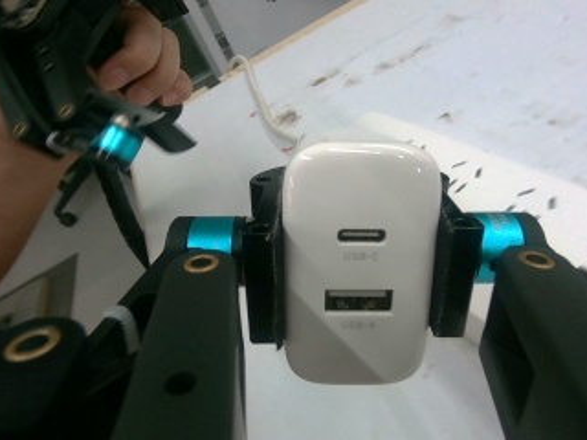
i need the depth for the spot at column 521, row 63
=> About 31.6 centimeters.
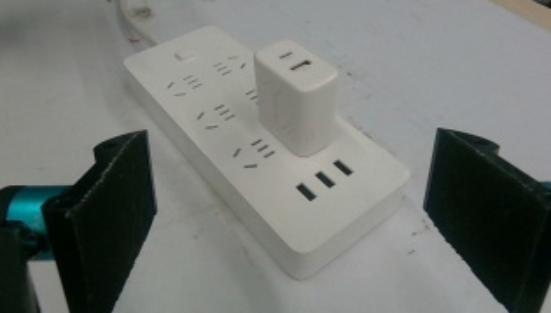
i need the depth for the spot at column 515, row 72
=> About 33.2 centimeters.
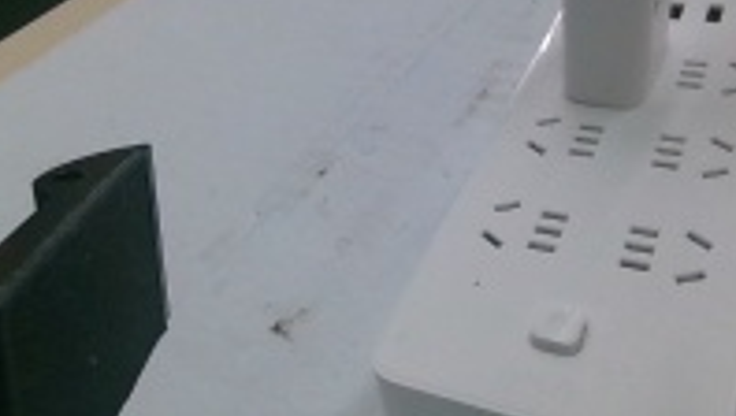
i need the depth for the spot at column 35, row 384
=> About 7.5 centimeters.
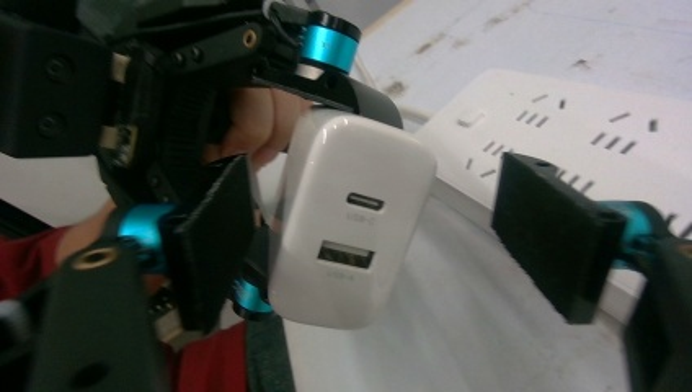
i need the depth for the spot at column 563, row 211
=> About 7.9 centimeters.
